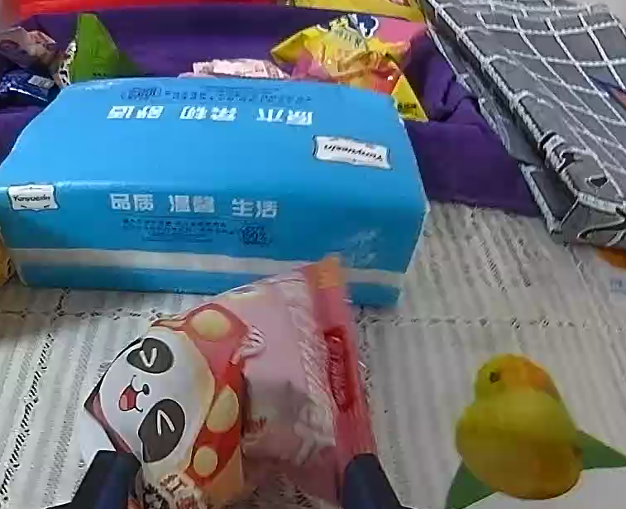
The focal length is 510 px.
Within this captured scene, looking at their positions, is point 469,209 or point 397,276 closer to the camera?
point 397,276

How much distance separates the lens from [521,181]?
268 mm

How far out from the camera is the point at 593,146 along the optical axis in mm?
272

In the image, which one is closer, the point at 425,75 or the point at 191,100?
the point at 191,100

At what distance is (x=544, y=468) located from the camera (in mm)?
155

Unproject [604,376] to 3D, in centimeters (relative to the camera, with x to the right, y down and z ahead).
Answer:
(12.8, 4.6, 19.0)

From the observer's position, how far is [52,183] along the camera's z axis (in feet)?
0.508

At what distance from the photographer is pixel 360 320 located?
7.71 inches

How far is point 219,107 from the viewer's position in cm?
18.7

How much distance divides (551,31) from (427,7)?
0.140 meters

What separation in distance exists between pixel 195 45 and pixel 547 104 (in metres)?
0.267

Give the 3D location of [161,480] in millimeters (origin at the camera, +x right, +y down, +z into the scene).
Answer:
(-33, 50, 101)

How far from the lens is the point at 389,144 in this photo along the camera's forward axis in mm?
183

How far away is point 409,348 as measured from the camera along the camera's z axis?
18.9cm

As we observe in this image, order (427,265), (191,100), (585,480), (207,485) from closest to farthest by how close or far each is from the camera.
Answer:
(207,485) → (585,480) → (191,100) → (427,265)

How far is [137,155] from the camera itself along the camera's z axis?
6.49 inches

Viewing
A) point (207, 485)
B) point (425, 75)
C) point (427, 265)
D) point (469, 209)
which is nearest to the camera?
point (207, 485)

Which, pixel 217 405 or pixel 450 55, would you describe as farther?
pixel 450 55

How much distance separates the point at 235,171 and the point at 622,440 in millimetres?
178

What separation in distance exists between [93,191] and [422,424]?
5.34 inches

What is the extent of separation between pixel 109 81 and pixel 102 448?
0.166m

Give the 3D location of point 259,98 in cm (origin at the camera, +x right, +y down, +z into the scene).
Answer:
(-2.0, -6.3, 19.6)

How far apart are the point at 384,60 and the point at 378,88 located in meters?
0.017
